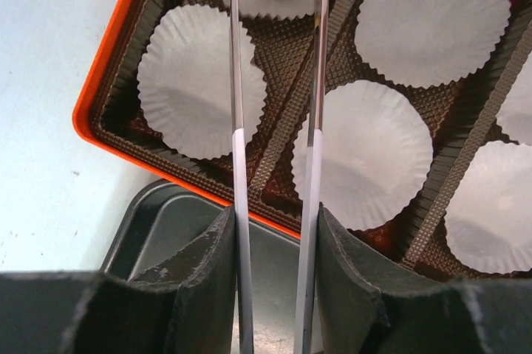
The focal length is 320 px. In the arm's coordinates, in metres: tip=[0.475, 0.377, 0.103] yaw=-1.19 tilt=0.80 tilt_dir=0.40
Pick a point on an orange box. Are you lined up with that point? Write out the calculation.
Orange box: pixel (91, 108)
Spot straight below the gripper: (280, 193)
Error right in the picture: about -0.104 m
Error up in the picture: about 0.052 m
Picture right, in the arm's axes = (cos(yaw), sin(yaw)) = (cos(-1.19), sin(-1.19)) = (0.372, -0.928)
Picture up, in the arm's axes = (-sin(yaw), cos(yaw)) = (0.928, 0.372)
Move = error right * picture right + error up * picture up = -0.104 * (0.372, -0.928) + 0.052 * (0.928, 0.372) = (0.010, 0.116) m
New position = tip + move = (0.475, 0.377) + (0.010, 0.116) = (0.485, 0.493) m
Distance to move = sqrt(0.010^2 + 0.116^2) = 0.116 m
Lined up (within 0.02 m)? 0.116 >= 0.02, so no
